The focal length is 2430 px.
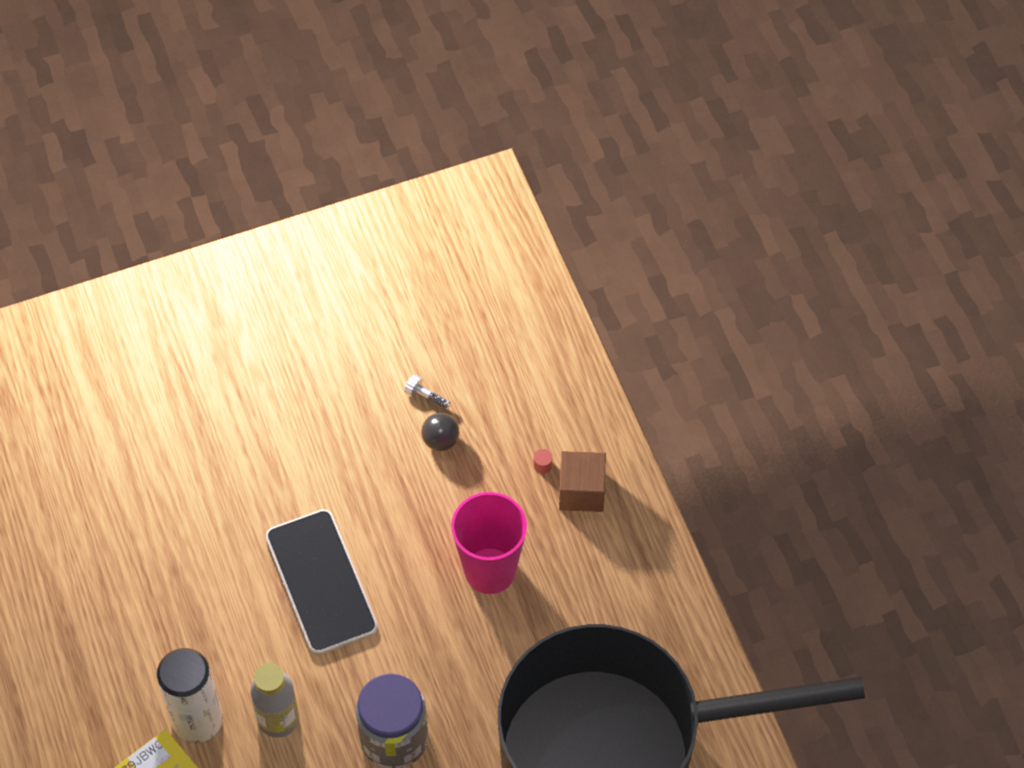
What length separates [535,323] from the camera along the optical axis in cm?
278.5

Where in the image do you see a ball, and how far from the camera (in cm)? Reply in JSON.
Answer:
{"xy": [440, 432], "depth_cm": 267.0}

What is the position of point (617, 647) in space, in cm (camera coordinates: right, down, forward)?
(10.9, 27.2, 251.0)

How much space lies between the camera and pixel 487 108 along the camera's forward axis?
3.86 meters

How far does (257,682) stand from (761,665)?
112.4cm

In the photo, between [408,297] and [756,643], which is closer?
[408,297]

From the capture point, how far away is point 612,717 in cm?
254.3

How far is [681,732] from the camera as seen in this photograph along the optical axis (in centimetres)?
253.2

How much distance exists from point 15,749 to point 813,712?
1.25m

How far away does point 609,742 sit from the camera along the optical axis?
2530 mm

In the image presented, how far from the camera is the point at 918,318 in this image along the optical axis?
366.9 centimetres

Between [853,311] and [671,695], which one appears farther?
[853,311]

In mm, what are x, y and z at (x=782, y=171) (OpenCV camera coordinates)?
(422, -332, 3802)

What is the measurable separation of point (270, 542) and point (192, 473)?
0.13 meters

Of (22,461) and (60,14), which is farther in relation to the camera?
(60,14)

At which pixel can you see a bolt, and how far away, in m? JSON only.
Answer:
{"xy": [418, 388], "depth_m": 2.724}

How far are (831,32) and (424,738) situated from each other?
5.962 feet

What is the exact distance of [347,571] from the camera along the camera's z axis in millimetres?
2622

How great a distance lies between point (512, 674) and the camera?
245.2 cm
